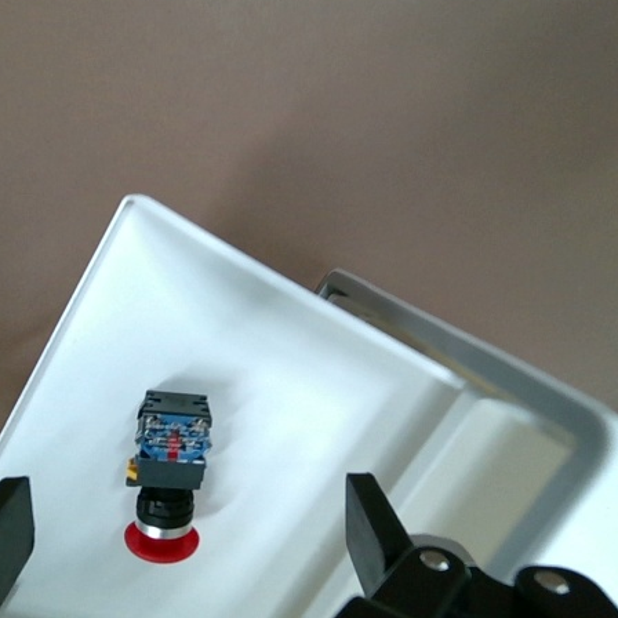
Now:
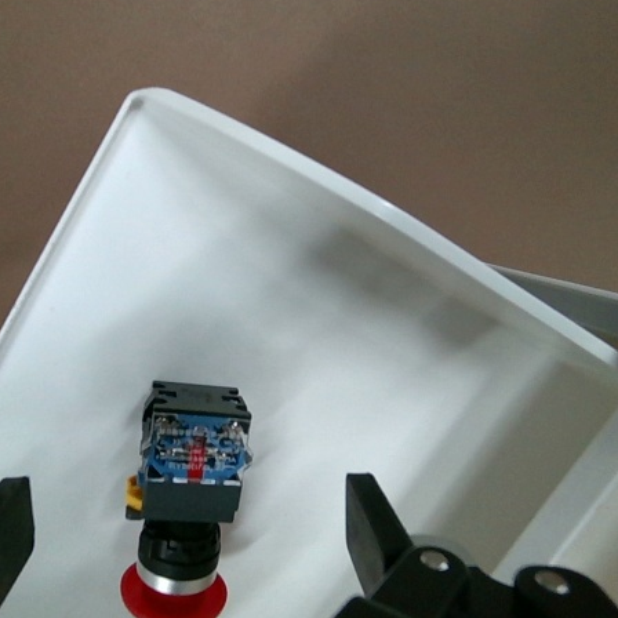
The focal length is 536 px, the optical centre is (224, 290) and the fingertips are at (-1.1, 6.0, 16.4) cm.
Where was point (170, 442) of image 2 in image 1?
[155, 433]
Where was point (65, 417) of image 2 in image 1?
[85, 415]
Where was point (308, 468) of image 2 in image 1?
[260, 454]
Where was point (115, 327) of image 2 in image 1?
[119, 353]
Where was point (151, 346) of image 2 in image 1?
[144, 366]
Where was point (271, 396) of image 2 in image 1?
[232, 401]
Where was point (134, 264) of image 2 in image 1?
[131, 310]
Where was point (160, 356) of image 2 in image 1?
[151, 373]
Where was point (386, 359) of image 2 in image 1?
[315, 375]
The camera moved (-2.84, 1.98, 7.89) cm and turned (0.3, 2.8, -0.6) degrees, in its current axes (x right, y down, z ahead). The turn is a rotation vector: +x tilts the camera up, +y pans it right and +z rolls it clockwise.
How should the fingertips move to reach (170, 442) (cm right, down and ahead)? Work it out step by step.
Match in image 1: (155, 433)
Lens distortion: small
With the camera's turn undone = (155, 433) rotated by (-0.3, -2.8, 0.6) degrees = (127, 436)
Shift in x = 127 - 170 = -43 px
Pixels from centre = 127 - 224 = -97 px
Depth = (focal length * move right - pixels from centre * move ahead) / shift = (536 * (-2.84) - (-97) * 7.89) / (-43) = (-1522.24 - (-765.33)) / (-43) = -756.91 / (-43) = 17.6 cm
Right of the camera = (x - centre x) * depth / focal length = (170 - 224) * 17.6 / 536 = -1.8 cm
Down from the camera = (y - centre y) * depth / focal length = (442 - 290) * 17.6 / 536 = 5.0 cm
From the fingertips = (right, down, depth) - fingertips = (-1.8, 5.0, 17.6) - (-1.1, 6.0, 16.4) = (-0.7, -1.0, 1.2) cm
Is that point where the fingertips would close? maybe
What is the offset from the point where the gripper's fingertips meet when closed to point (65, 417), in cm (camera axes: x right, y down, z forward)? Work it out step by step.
Match in image 1: (85, 415)
Lens distortion: small
With the camera's turn undone = (85, 415) rotated by (-0.3, -2.8, 0.6) degrees = (55, 418)
Shift in x = 55 - 65 = -10 px
Pixels from centre = 55 - 224 = -169 px
Depth = (focal length * move right - pixels from centre * move ahead) / shift = (536 * (-2.84) - (-169) * 7.89) / (-10) = (-1522.24 - (-1333.41)) / (-10) = -188.83 / (-10) = 18.9 cm
Right of the camera = (x - centre x) * depth / focal length = (65 - 224) * 18.9 / 536 = -5.6 cm
Down from the camera = (y - centre y) * depth / focal length = (417 - 290) * 18.9 / 536 = 4.5 cm
From the fingertips = (right, down, depth) - fingertips = (-5.6, 4.5, 18.9) - (-1.1, 6.0, 16.4) = (-4.5, -1.5, 2.5) cm
Is that point where the fingertips would close? no
